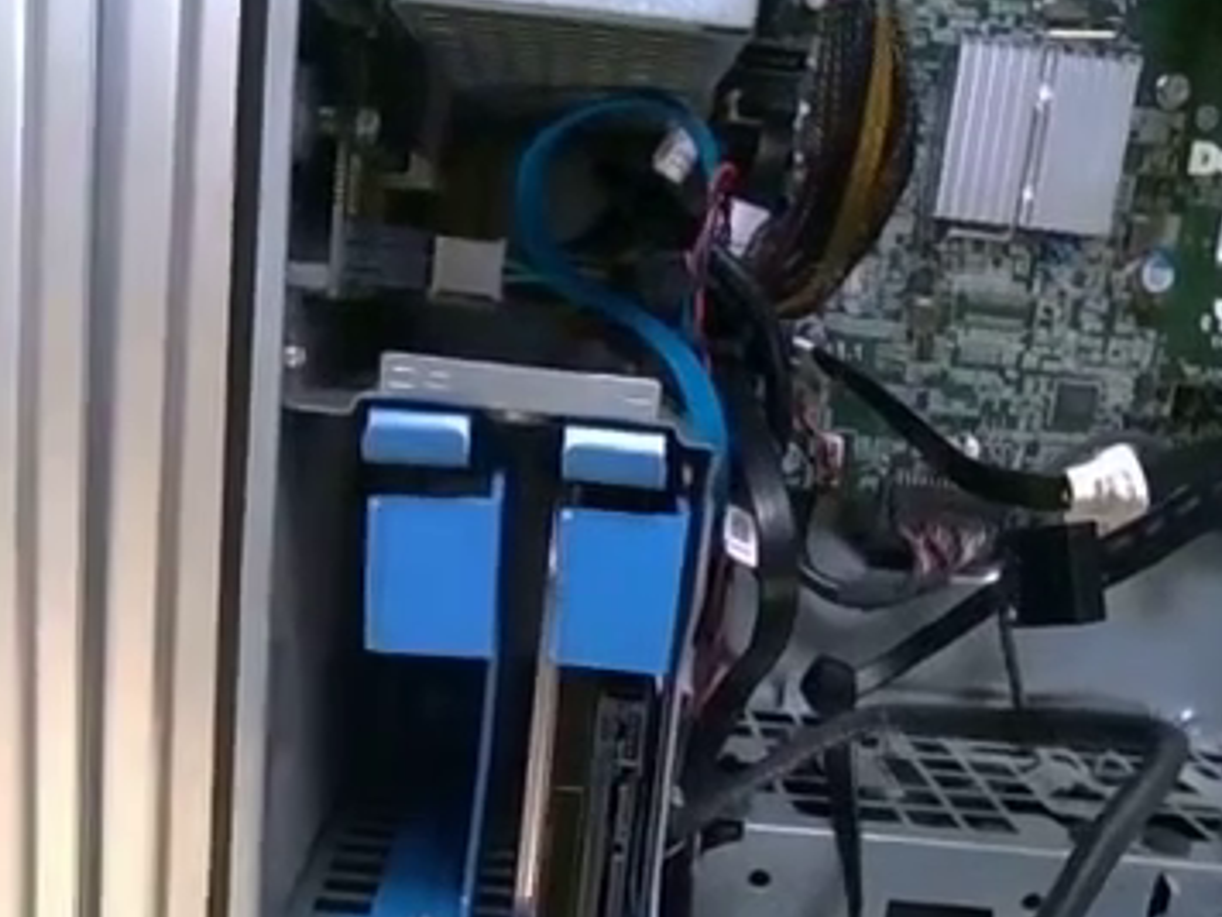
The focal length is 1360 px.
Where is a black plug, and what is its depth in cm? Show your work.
Location: (1058, 575)
Edge pixels: (1050, 528), (1060, 627)
Span in the image = sqrt((1060 - 1050)^2 + (627 - 528)^2) = 100 px
Actual span ≈ 1.3 cm
Depth = focal length * actual span / span in the image = 1360 * 1.3 / 100 = 17.7 cm
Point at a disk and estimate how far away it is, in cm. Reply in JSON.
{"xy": [595, 801], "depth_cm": 23.5}
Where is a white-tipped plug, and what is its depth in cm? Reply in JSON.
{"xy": [1110, 479], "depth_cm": 22.9}
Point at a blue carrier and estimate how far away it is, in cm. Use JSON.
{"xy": [623, 564], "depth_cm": 21.9}
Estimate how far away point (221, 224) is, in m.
0.36
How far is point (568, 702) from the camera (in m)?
0.23
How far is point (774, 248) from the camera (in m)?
0.28
